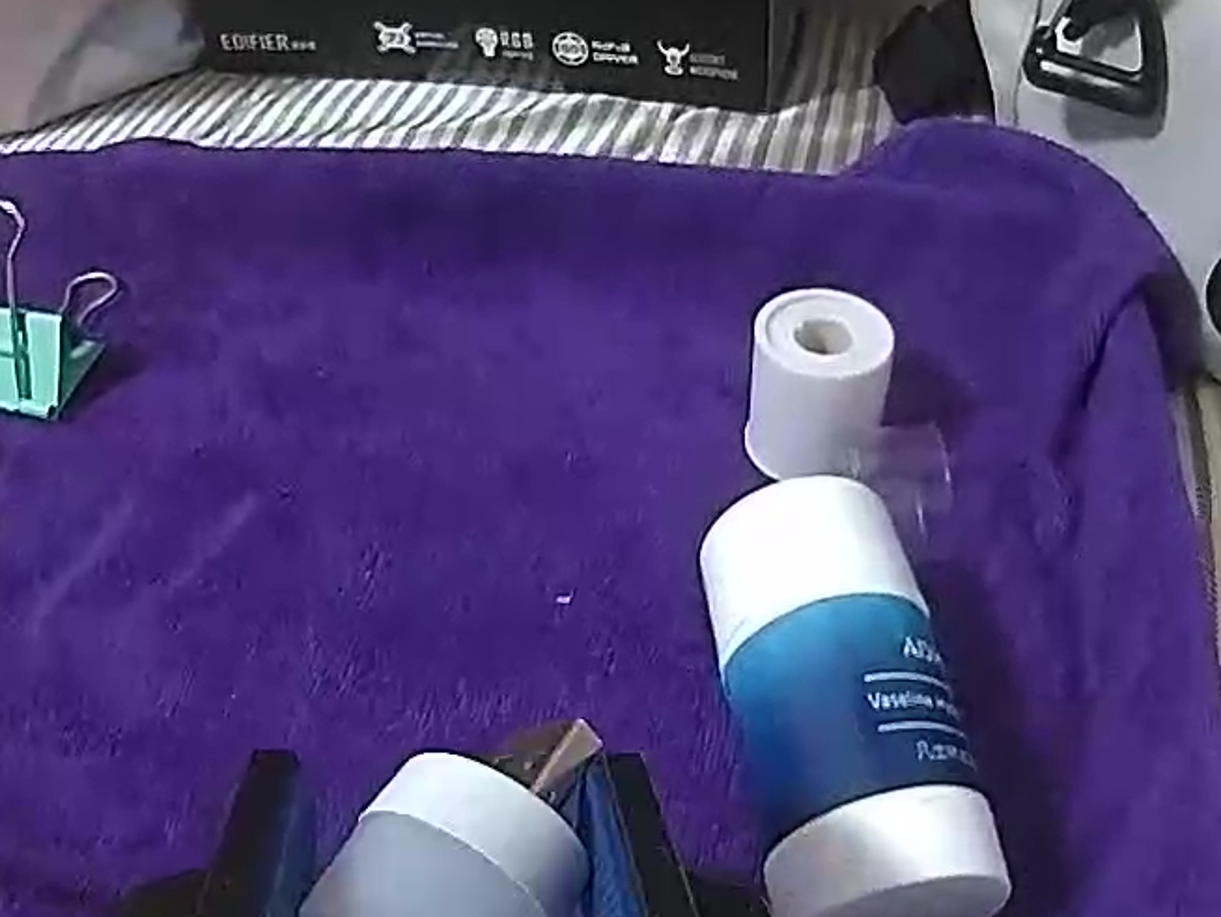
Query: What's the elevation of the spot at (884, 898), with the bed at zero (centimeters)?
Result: 3.6 cm
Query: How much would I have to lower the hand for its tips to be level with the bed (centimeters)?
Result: 6.5 cm
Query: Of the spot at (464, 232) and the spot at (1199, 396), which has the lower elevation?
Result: the spot at (1199, 396)
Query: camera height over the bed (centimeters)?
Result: 18.3 cm
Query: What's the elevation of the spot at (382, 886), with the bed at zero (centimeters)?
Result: 8.1 cm
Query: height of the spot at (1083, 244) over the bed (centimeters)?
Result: 4.1 cm
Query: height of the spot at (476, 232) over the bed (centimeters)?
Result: 2.2 cm
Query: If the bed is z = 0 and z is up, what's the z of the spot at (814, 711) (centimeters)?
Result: 3.8 cm
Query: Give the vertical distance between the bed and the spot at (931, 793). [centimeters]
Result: 4.0 cm
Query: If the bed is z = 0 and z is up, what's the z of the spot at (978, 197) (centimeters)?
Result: 3.9 cm
